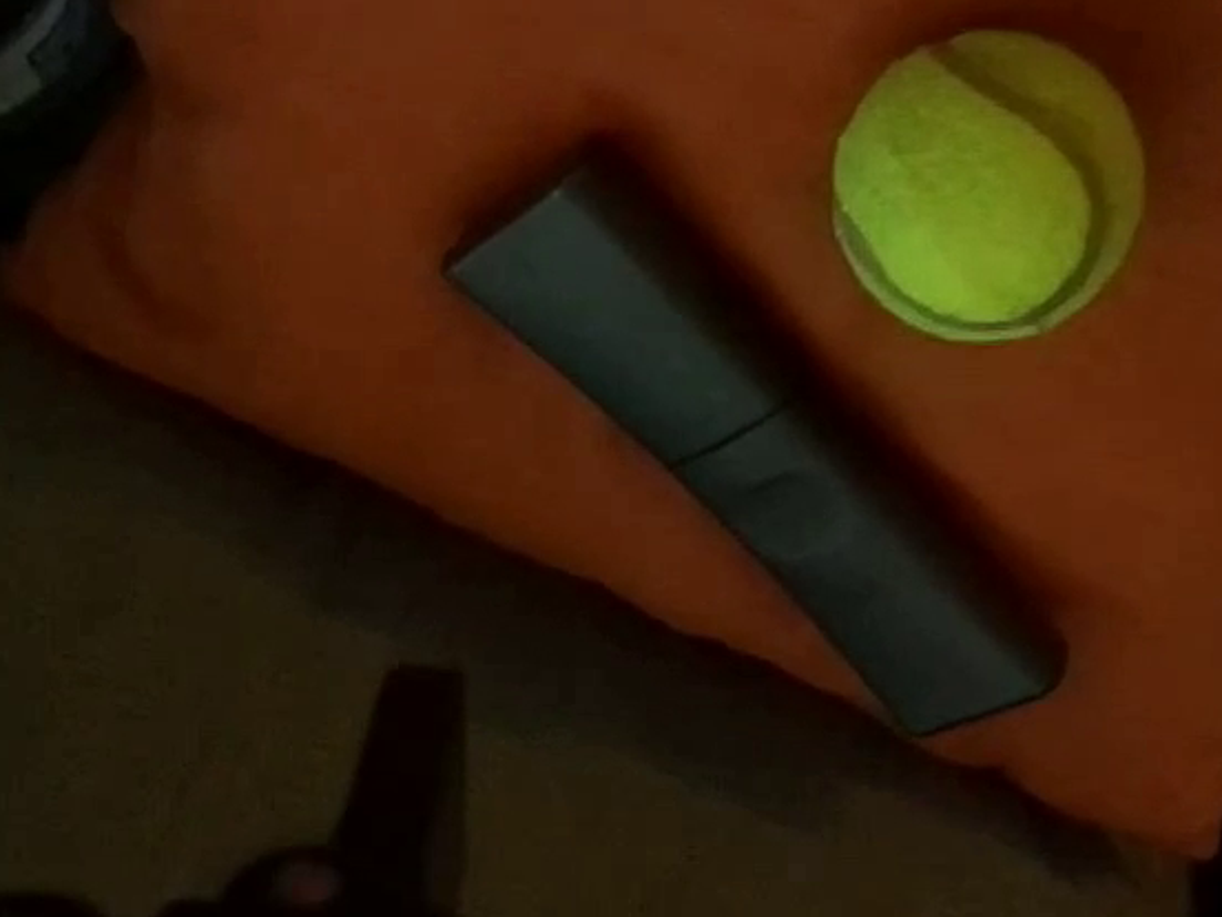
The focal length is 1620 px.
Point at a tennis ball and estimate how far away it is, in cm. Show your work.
Pixel: (984, 160)
Edges: (835, 186), (1143, 186)
Size in the image = 1143 - 835 = 308 px
Actual size ~ 6.1 cm
Depth = focal length * actual size / size in the image = 1620 * 6.1 / 308 = 32.1 cm
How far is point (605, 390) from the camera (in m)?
0.398
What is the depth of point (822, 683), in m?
0.489
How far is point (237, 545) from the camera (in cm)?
49.3
